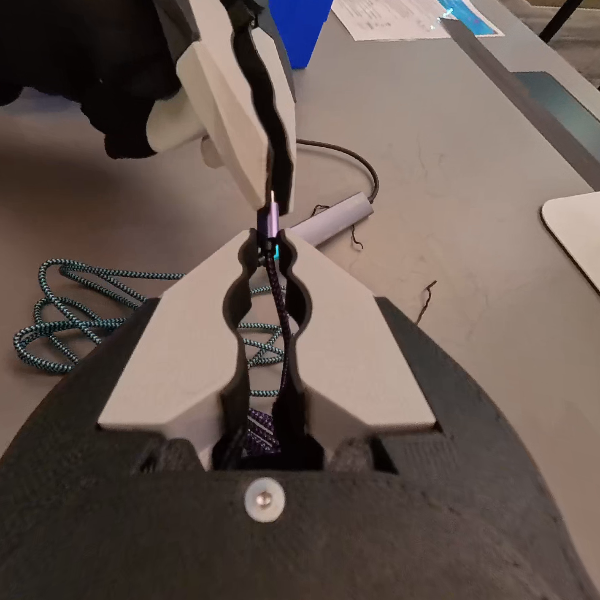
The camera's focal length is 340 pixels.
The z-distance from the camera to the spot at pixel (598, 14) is 2.720 meters.
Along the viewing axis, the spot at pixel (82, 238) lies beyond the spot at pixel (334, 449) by 0.143 meters.
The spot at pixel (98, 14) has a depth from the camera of 0.127 meters.
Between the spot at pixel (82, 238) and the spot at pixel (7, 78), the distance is 0.100 meters.
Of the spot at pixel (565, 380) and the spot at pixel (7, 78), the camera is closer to the spot at pixel (7, 78).
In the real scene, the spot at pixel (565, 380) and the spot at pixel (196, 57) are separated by 0.316 meters, point to point.
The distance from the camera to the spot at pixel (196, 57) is 0.114 meters.
